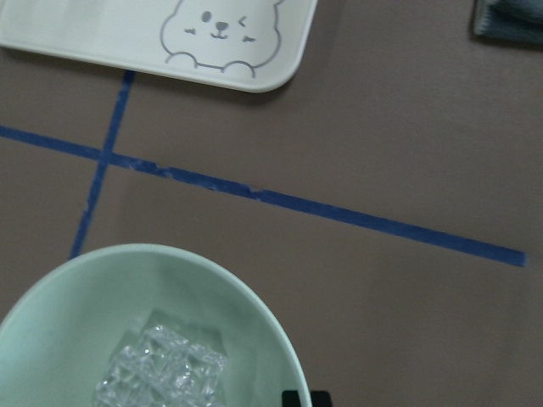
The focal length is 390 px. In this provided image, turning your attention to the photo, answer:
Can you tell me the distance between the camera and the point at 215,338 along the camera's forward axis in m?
0.198

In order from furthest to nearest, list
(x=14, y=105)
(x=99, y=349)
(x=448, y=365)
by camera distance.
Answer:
(x=14, y=105) → (x=448, y=365) → (x=99, y=349)

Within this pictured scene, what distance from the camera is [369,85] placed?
0.288 metres

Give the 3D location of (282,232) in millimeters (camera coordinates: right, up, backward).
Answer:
(7, -22, -289)

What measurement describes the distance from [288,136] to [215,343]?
0.527 ft

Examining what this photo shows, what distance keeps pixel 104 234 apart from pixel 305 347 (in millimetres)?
179

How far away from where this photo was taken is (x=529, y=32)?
268 millimetres

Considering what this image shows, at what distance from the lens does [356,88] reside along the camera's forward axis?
0.289 meters

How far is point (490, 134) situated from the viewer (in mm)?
270

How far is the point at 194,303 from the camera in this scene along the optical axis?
193 millimetres

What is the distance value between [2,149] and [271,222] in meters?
0.247

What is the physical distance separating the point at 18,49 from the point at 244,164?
0.236 metres

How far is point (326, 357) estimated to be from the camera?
0.899 feet

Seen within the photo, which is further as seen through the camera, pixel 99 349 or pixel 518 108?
pixel 518 108

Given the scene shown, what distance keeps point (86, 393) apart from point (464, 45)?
318 mm

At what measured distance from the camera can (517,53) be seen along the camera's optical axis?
27.2cm

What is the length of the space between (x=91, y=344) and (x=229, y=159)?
16.2 centimetres

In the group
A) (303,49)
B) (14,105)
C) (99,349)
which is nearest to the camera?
(99,349)

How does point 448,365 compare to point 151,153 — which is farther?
point 151,153

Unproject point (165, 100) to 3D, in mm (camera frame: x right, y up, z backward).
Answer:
(-86, 82, -317)

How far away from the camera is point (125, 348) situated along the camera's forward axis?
194mm

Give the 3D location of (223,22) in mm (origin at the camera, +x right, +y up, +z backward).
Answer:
(-39, 143, -311)

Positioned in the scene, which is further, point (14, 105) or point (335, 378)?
point (14, 105)
